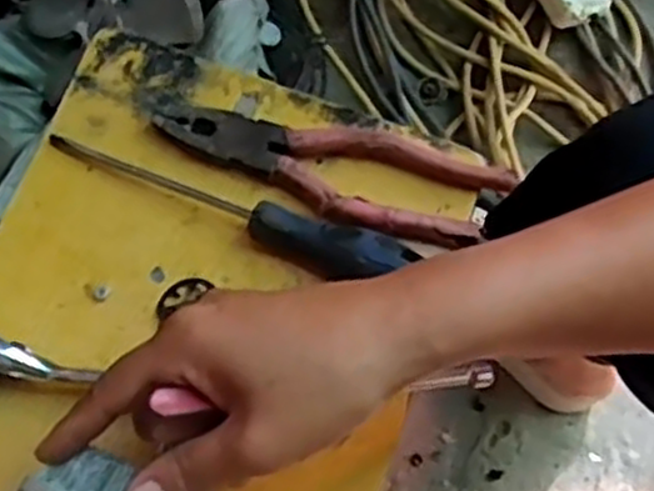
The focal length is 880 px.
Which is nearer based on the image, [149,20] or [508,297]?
[508,297]

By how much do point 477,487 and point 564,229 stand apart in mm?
554

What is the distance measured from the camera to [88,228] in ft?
1.550

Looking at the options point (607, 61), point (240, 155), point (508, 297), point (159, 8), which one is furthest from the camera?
point (607, 61)

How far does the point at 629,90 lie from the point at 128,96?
0.670 m

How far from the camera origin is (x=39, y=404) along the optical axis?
0.435 meters

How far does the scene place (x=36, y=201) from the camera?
1.554 ft

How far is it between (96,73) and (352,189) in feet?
0.522

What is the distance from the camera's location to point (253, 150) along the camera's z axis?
18.68 inches

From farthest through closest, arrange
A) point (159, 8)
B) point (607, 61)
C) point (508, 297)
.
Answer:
point (607, 61) → point (159, 8) → point (508, 297)

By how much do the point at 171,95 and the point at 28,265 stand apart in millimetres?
122

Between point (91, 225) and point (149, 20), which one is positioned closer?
point (91, 225)

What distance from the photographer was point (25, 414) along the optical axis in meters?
0.433

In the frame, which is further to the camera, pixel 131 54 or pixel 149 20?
pixel 149 20

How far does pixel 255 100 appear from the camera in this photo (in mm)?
498

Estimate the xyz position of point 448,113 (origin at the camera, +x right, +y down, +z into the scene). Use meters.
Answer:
(0.136, -0.149, 0.977)

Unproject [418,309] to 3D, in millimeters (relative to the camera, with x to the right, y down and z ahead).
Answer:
(35, 24, 333)

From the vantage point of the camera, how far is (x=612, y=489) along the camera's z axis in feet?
2.777

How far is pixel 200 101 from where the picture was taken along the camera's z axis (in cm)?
49.6

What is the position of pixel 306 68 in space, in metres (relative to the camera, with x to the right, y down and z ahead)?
(-0.022, -0.200, 0.986)

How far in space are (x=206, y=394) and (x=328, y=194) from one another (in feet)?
0.524

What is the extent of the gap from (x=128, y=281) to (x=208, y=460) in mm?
161

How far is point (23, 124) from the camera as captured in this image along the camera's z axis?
2.941 feet
